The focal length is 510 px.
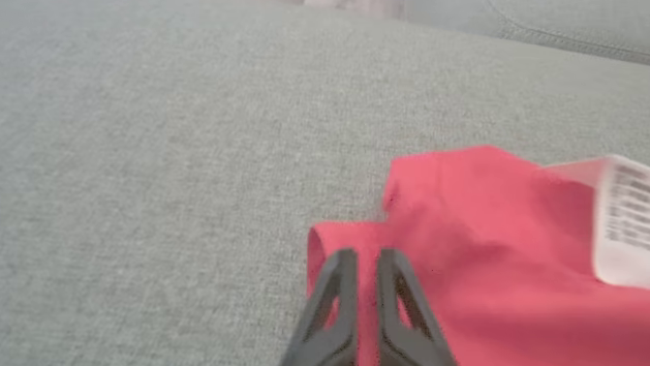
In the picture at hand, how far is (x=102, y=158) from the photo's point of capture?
19.2 centimetres

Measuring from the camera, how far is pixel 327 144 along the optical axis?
0.690 feet

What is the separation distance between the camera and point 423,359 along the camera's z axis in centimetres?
7.3

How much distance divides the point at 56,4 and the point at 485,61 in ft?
0.831

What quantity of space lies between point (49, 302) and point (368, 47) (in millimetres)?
218

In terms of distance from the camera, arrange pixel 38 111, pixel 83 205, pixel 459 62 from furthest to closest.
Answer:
pixel 459 62 → pixel 38 111 → pixel 83 205

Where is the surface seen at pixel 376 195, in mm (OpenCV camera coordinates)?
(19, 5, 187)

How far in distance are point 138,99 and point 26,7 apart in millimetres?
137

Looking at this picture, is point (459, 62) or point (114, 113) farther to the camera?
point (459, 62)

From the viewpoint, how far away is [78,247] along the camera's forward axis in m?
0.158

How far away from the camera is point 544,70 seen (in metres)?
0.301

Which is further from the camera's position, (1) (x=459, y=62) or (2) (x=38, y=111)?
(1) (x=459, y=62)

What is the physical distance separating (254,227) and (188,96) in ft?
0.292

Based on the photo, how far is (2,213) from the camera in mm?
167

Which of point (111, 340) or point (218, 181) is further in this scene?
point (218, 181)

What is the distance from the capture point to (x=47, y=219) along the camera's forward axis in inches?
6.55

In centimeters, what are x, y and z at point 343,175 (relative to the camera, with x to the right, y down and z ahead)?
(0.7, -0.3, 19.6)

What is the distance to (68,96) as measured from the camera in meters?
0.224

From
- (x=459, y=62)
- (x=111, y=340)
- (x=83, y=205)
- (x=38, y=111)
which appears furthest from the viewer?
(x=459, y=62)

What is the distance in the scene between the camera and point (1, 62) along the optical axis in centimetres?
24.7

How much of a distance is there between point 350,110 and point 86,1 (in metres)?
0.191

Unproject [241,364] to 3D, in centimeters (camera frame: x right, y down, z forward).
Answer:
(-2.2, 4.8, 13.2)

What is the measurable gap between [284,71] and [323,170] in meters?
0.083
